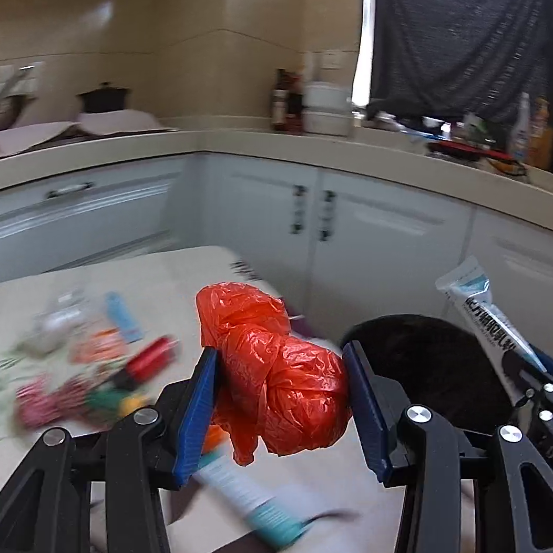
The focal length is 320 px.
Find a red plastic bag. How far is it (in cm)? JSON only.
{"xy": [283, 391], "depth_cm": 9.7}
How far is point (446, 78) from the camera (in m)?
0.91
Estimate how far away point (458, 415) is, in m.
0.42
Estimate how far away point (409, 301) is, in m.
0.67
